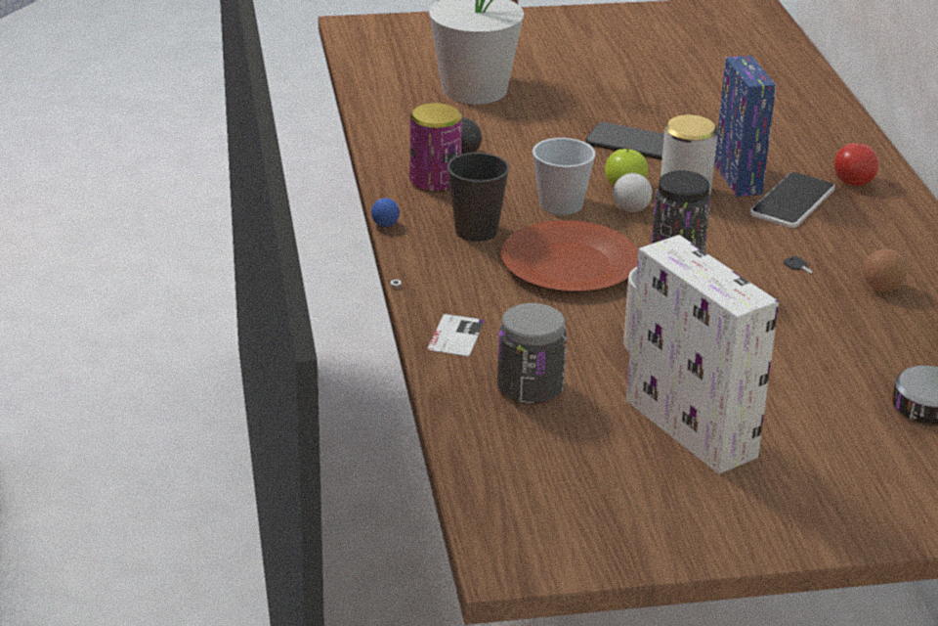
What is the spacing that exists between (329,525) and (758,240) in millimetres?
943

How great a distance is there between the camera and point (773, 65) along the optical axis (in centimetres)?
304.8

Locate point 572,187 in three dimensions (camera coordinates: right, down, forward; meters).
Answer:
(0.144, -0.176, 2.569)

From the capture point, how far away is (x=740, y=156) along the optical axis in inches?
103.37

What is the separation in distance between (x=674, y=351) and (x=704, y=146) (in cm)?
56.9

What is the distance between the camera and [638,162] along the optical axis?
2633 mm

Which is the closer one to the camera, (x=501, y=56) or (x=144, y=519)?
(x=501, y=56)

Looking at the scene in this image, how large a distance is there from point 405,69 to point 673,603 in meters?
1.31

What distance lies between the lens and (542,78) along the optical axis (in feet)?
9.78

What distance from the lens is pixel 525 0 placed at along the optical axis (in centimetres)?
501.0

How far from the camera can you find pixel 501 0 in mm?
2912

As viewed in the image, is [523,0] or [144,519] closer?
[144,519]

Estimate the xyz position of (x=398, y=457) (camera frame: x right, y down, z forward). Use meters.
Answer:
(-0.125, 0.255, 3.241)

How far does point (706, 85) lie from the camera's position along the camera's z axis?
2974mm

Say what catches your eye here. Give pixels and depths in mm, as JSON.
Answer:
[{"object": "box", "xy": [701, 352], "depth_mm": 2055}, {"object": "key", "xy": [796, 264], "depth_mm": 2489}]

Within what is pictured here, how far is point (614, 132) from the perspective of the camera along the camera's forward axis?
2805 millimetres

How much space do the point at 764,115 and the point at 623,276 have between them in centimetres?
35.3

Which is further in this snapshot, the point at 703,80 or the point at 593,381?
the point at 703,80
